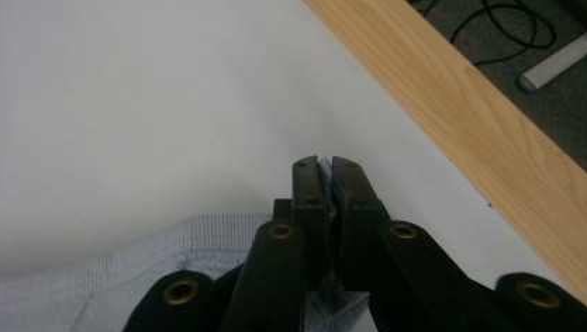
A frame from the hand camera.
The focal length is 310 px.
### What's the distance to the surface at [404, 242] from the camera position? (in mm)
68

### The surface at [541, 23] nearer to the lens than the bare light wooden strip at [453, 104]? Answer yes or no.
No

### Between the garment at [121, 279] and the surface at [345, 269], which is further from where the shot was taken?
garment at [121, 279]

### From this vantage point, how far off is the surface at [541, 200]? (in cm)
21.3

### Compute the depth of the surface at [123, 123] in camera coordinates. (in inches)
7.0

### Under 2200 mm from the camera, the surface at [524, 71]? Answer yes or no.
Yes

